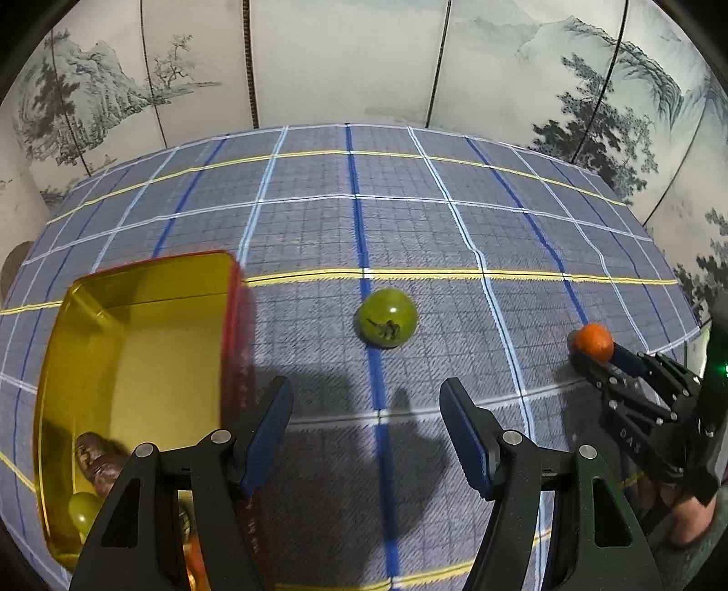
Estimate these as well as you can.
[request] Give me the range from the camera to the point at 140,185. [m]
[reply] 0.293 meters
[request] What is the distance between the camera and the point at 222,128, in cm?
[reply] 65.2 centimeters
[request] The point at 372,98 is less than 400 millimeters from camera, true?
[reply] Nope
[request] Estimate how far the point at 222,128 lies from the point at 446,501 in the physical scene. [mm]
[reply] 977 millimeters
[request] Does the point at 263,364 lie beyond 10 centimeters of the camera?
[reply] Yep
